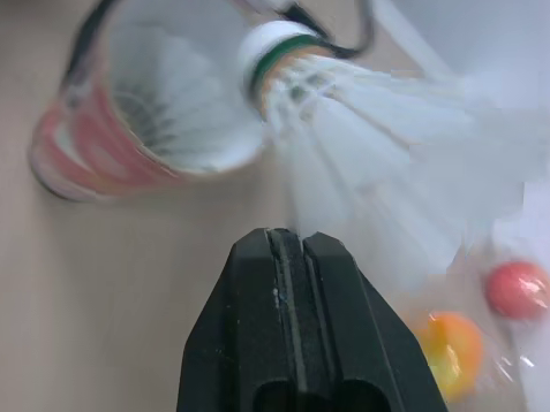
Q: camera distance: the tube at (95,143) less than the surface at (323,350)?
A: no
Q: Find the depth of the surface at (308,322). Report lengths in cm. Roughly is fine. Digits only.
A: 7
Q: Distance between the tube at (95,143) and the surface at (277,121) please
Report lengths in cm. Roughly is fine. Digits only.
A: 8
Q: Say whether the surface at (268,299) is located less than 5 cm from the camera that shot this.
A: no
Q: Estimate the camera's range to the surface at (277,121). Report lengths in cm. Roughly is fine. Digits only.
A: 11
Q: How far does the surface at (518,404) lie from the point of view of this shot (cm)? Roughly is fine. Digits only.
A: 55
